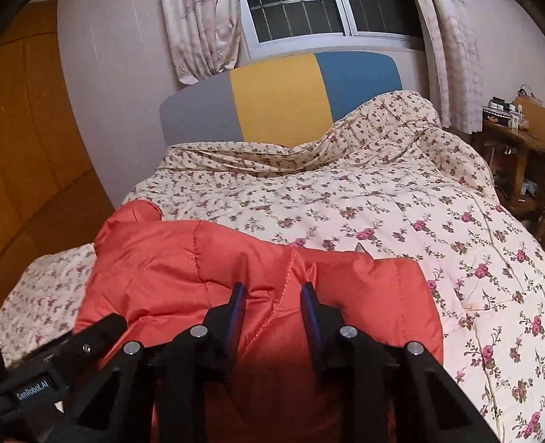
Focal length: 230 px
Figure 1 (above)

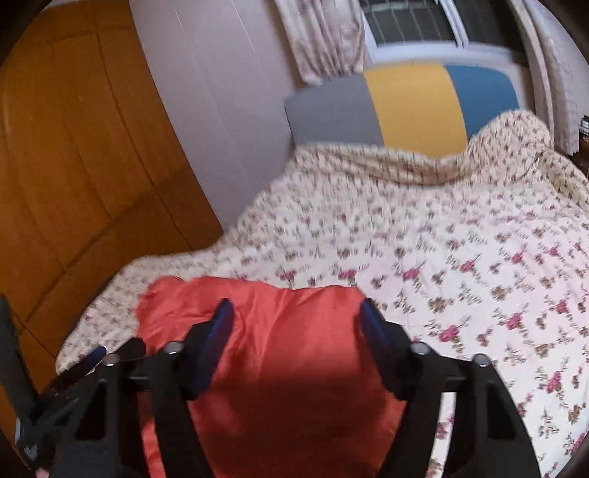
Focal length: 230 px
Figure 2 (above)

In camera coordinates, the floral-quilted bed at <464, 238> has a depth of thirty-one centimetres.
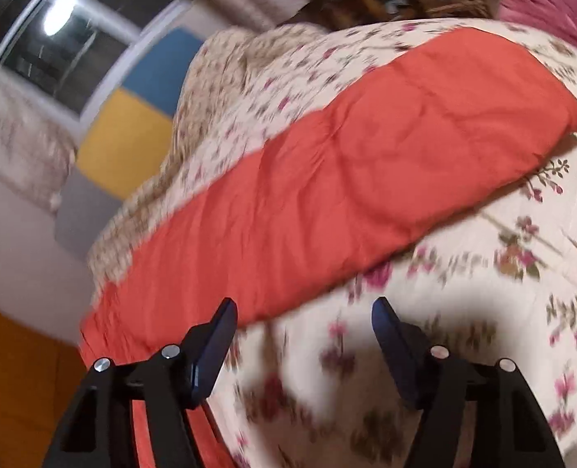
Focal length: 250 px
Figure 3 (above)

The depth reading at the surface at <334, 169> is seventeen centimetres.
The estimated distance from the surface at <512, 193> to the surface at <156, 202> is one hundred five centimetres.
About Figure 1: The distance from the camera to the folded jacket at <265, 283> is eleven centimetres.
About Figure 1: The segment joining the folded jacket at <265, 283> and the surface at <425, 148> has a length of eighty-nine centimetres.
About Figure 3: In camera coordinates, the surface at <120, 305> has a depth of thirty centimetres.
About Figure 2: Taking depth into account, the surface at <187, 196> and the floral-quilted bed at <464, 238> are one hundred sixty-nine centimetres apart.
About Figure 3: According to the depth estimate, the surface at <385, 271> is thirteen centimetres from the camera.
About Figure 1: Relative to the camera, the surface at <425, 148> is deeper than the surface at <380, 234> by forty-one centimetres.
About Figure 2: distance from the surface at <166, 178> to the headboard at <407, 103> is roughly one hundred fifty centimetres
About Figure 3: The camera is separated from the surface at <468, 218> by eleven centimetres.
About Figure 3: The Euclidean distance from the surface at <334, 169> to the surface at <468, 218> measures ten centimetres.
